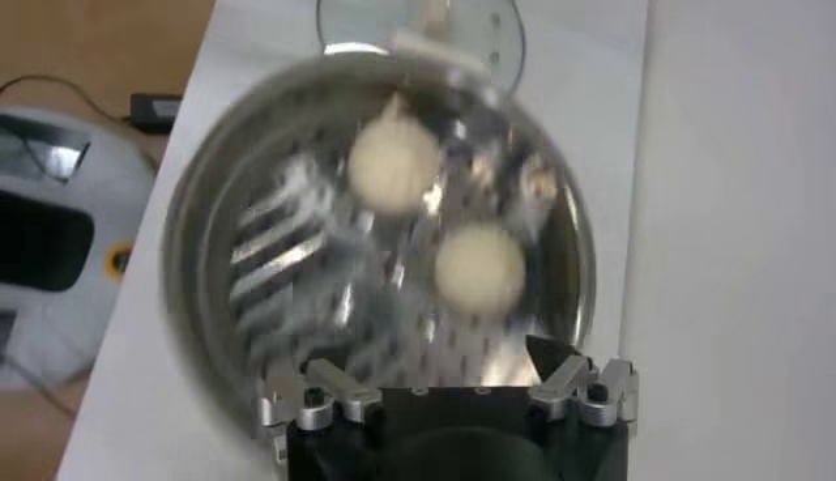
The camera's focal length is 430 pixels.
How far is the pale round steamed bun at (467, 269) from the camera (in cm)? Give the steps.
Physical span ≈ 7.1 cm
Edge pixels: (435, 269), (524, 269)
Span in the image = 524 − 435 = 89 px
Depth = focal length × physical span / span in the image = 430 × 7.1 / 89 = 34.3 cm
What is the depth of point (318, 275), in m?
0.345
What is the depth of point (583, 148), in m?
0.602
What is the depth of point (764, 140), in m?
0.500
